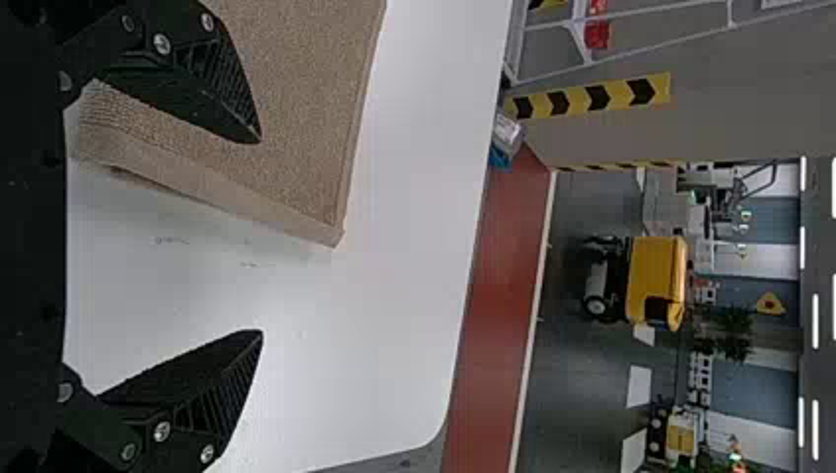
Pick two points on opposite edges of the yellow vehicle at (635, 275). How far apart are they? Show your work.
Actual size ≈ 73.2 cm
Endpoints: (635, 237), (635, 324)
Size in the image = 324 - 237 = 87 px
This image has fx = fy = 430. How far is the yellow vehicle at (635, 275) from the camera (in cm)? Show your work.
Depth = focal length · actual size / size in the image = 430 · 73.2 / 87 = 361.8 cm
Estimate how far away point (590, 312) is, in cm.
380.6
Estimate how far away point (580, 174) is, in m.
3.61
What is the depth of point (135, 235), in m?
0.22
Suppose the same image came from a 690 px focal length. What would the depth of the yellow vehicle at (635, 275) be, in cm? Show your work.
Depth = focal length · actual size / size in the image = 690 · 73.2 / 87 = 580.6 cm
